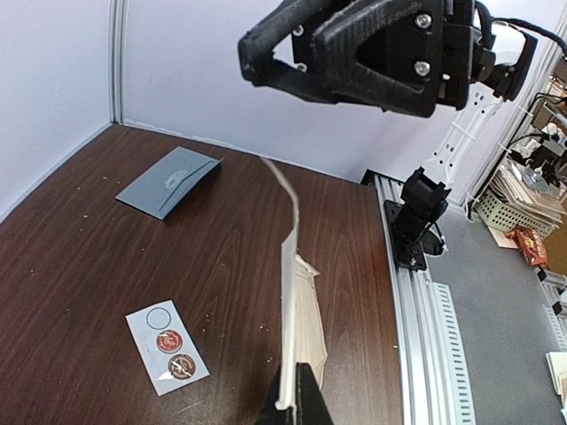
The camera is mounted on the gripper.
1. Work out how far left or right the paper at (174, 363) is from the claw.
14 cm to the left
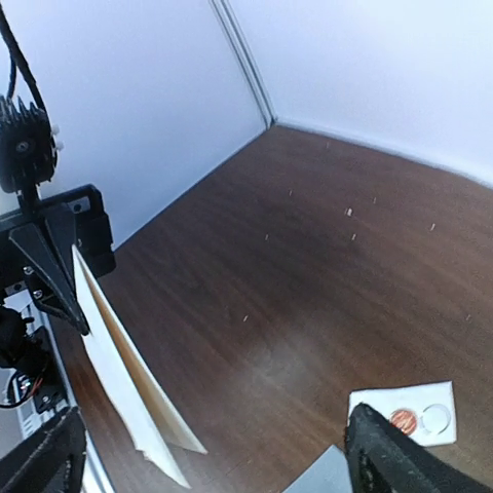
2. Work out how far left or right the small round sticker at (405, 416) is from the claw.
20 cm to the right
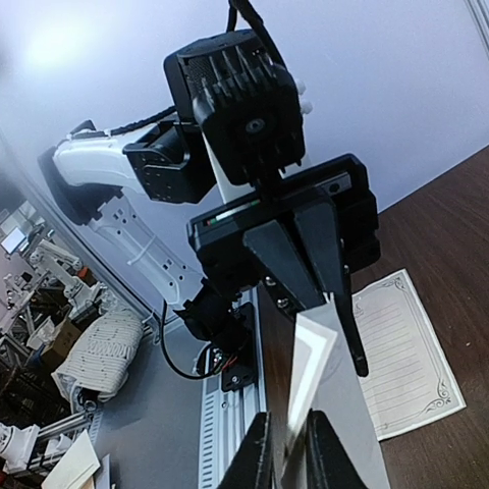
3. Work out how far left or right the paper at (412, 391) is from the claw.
15 cm to the right
